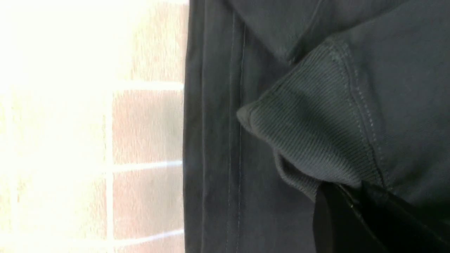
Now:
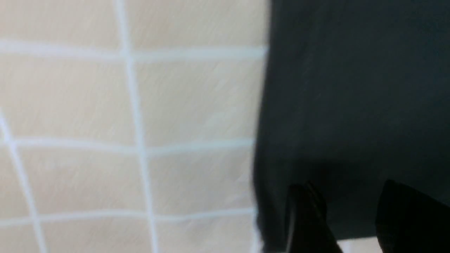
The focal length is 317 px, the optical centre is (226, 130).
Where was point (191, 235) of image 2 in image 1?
out of view
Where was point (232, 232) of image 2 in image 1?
out of view
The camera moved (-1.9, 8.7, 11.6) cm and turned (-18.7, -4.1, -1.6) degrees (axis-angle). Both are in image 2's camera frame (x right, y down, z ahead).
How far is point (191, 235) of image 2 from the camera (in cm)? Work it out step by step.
Same point in image 1: out of view, so can't triangulate
Depth ≈ 15.2 cm
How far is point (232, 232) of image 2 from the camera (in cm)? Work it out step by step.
Same point in image 1: out of view, so can't triangulate
Depth ≈ 15.4 cm
